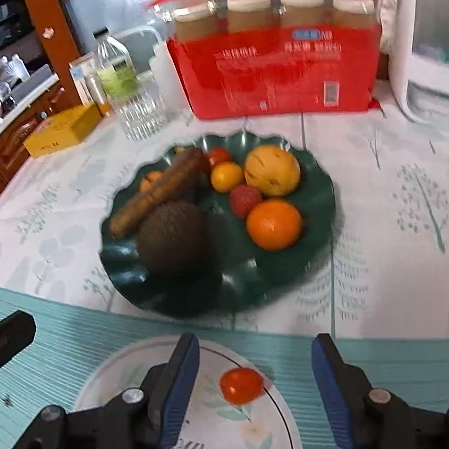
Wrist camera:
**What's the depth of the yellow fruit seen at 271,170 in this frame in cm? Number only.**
25.8

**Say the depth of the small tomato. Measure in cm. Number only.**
18.4

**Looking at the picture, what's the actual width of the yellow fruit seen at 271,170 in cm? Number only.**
5.9

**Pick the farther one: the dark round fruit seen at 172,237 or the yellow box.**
yellow box

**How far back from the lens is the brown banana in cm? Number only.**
24.7

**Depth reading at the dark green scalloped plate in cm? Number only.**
22.6

